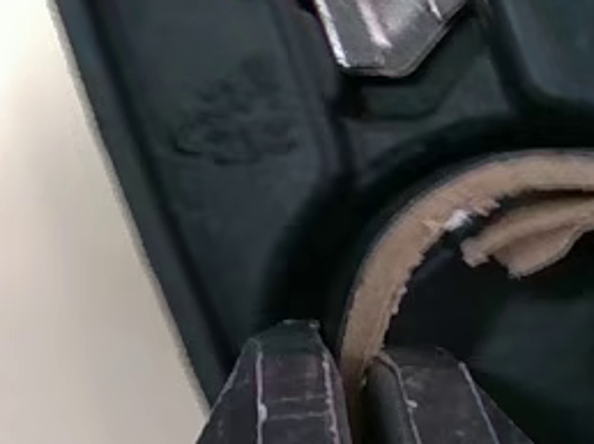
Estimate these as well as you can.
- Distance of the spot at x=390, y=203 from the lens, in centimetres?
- roughly 10.9 centimetres
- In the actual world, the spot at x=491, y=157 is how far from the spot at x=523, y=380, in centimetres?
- roughly 3.0 centimetres
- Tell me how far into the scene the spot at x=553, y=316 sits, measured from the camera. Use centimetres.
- roughly 11.1 centimetres
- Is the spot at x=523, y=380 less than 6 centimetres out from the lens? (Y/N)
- N
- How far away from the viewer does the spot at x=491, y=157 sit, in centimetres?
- roughly 9.9 centimetres
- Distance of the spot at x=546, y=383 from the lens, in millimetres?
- roughly 111 millimetres
